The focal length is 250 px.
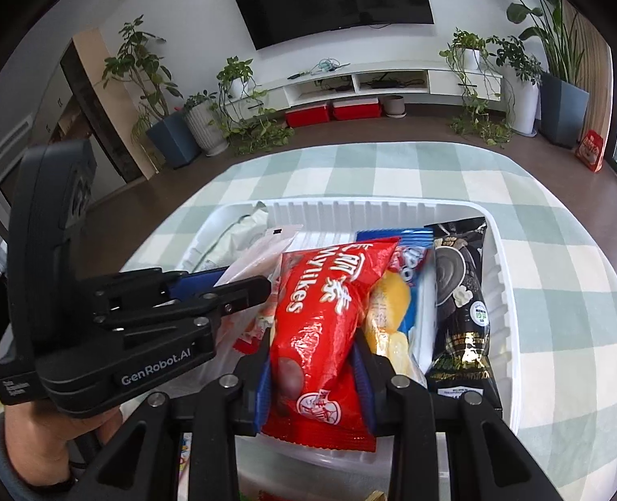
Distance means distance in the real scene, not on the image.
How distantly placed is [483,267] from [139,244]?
182.0 centimetres

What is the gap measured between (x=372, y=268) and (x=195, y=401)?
4.01 inches

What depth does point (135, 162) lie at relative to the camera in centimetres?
221.6

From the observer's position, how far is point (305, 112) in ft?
5.56

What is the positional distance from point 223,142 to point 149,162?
1.15m

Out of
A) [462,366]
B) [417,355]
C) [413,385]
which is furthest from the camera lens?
[417,355]

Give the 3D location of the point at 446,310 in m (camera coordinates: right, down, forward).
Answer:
(0.080, 0.033, 0.124)

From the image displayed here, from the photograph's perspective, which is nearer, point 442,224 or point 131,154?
point 442,224

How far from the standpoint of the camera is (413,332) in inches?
5.70

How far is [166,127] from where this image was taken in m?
1.72

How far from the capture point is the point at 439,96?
1.45m

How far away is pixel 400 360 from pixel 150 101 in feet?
8.41

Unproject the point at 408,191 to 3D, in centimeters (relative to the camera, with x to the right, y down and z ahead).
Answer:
(10.4, -6.3, 24.1)

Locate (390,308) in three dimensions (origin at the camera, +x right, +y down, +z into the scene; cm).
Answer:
(4.4, 3.1, 12.5)

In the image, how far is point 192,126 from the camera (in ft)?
5.73

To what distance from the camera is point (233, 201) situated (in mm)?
324

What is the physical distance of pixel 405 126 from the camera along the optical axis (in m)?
1.42

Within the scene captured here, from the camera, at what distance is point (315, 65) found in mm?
1536

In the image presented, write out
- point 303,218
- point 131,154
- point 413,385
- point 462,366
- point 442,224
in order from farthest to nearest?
point 131,154 → point 303,218 → point 442,224 → point 462,366 → point 413,385

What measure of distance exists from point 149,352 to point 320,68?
6.415 ft

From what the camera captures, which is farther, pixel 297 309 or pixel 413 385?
pixel 297 309

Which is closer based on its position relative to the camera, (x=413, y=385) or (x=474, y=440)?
(x=474, y=440)

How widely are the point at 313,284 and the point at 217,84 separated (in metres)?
2.27
